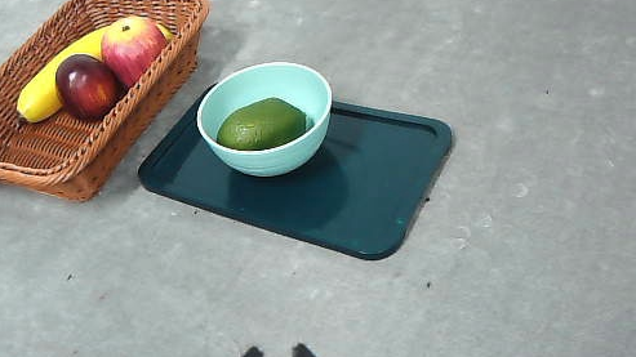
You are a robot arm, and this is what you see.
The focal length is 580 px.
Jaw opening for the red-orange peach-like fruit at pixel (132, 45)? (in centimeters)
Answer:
Best guess: 5.4 cm.
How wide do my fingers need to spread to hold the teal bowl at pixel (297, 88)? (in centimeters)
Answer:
Best guess: 11.6 cm.
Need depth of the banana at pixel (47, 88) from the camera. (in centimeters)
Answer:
Somewhere near 61.3 cm.
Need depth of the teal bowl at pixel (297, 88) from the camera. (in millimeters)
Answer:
It's about 539 mm away.
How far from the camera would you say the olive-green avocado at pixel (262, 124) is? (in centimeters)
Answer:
Depth: 50.5 cm.
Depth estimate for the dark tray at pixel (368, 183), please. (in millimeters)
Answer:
Roughly 503 mm.
